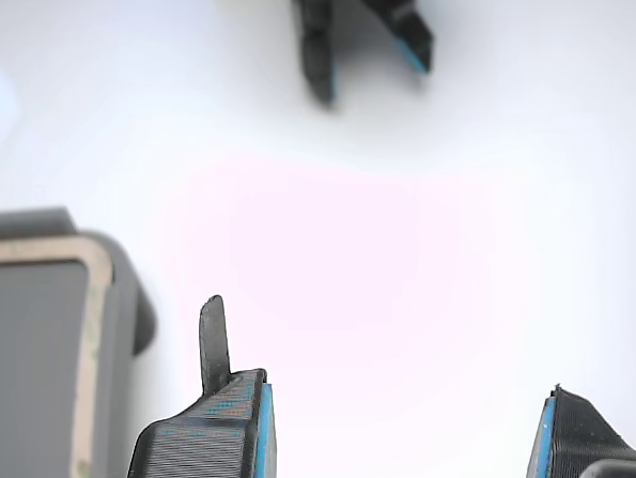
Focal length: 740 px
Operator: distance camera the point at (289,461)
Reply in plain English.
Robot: It's about 0.327 m away.
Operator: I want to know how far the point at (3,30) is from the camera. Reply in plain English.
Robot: 0.501 m or so.
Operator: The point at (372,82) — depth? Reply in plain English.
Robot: 0.449 m, roughly.
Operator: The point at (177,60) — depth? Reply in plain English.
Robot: Approximately 0.467 m.
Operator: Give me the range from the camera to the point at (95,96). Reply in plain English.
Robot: I'd estimate 0.454 m.
